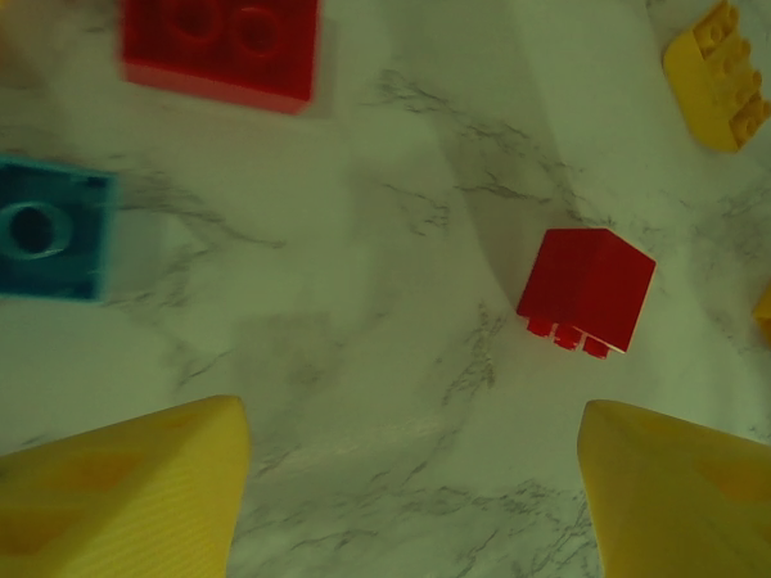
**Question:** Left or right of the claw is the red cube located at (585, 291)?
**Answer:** right

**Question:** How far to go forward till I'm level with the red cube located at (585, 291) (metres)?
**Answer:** About 0.085m along the axis.

